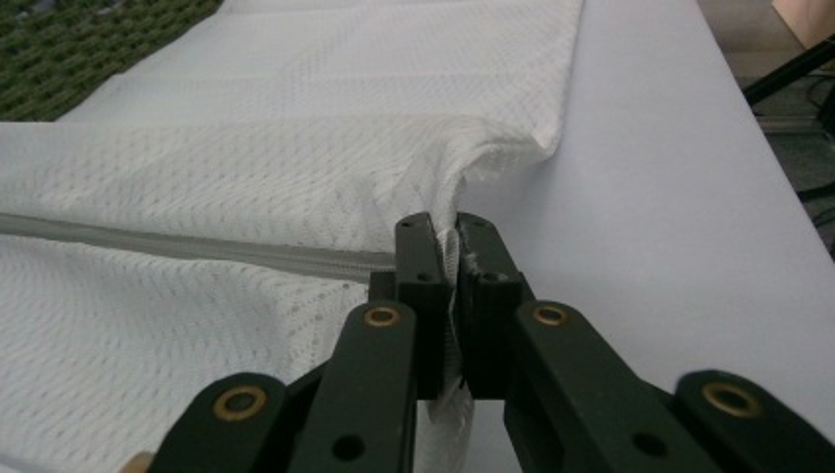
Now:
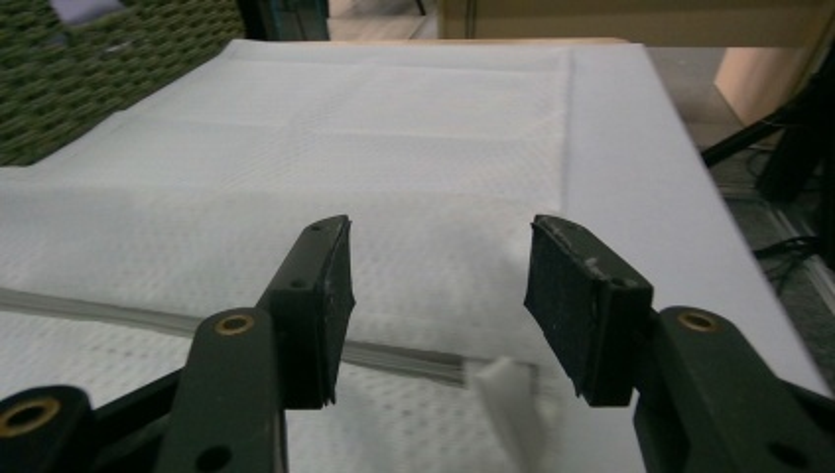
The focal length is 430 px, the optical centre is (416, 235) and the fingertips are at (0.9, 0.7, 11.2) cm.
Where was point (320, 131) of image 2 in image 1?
[311, 78]
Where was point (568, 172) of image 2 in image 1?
[570, 98]
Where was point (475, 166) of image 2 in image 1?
[468, 100]
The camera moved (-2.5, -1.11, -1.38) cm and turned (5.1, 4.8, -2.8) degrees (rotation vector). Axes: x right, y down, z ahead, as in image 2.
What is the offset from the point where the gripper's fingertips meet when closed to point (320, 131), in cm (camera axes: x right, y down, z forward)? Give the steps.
Same point in image 1: (311, 78)
Lens distortion: small
Corrected for the turn = (311, 78) rotated by (-5.1, -4.8, 2.8) degrees = (282, 111)
Disparity in x = 282 − 320 = -38 px
Pixels from centre = 282 − 416 = -134 px
Depth = (focal length × move right − pixels from centre × move ahead) / disparity = (430 × (-2.5) − (-134) × (-1.38)) / (-38) = (-1075 − 184.92) / (-38) = -1259.92 / (-38) = 33.2 cm
Right of the camera = (x − centre x) × depth / focal length = (320 − 416) × 33.2 / 430 = -7.4 cm
Down from the camera = (y − centre y) × depth / focal length = (131 − 235) × 33.2 / 430 = -8.0 cm
Offset = (right, down, depth) − fingertips = (-7.4, -8.0, 33.2) − (0.9, 0.7, 11.2) = (-8.3, -8.7, 22.0) cm
Would closing now pinch that exact spot? no
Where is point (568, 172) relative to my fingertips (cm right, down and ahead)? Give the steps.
Same point in image 1: (570, 98)
Lens distortion: small
Corrected for the turn = (570, 98) rotated by (-5.1, -4.8, 2.8) degrees = (533, 148)
Disparity in x = 533 − 568 = -35 px
Pixels from centre = 533 − 416 = 117 px
Depth = (focal length × move right − pixels from centre × move ahead) / disparity = (430 × (-2.5) − 117 × (-1.38)) / (-35) = (-1075 − (-161.46)) / (-35) = -913.54 / (-35) = 26.1 cm
Right of the camera = (x − centre x) × depth / focal length = (568 − 416) × 26.1 / 430 = 9.2 cm
Down from the camera = (y − centre y) × depth / focal length = (172 − 235) × 26.1 / 430 = -3.8 cm
Offset = (right, down, depth) − fingertips = (9.2, -3.8, 26.1) − (0.9, 0.7, 11.2) = (8.3, -4.5, 14.9) cm
Would closing now pinch that exact spot? no
